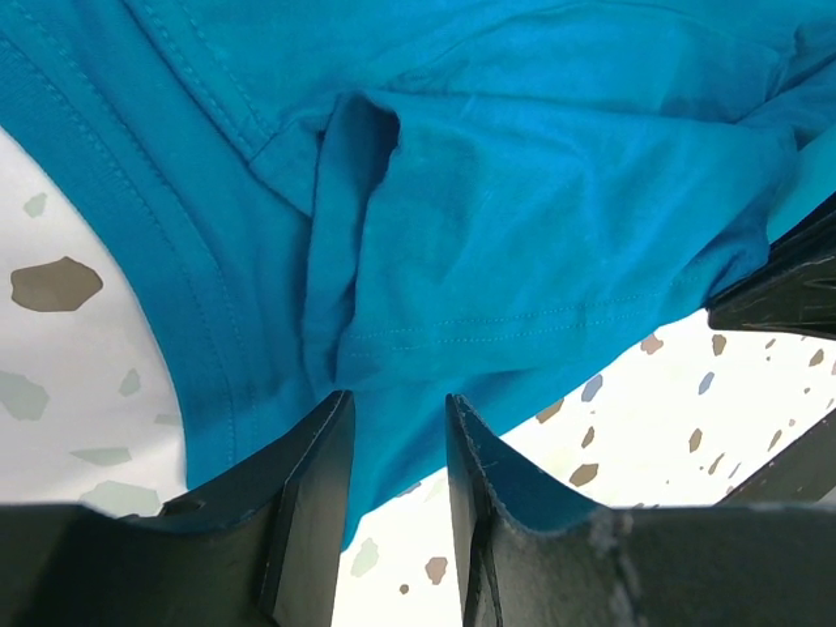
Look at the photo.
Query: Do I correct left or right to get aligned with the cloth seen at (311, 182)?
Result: left
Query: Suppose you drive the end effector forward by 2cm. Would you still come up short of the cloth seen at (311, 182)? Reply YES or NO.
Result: YES
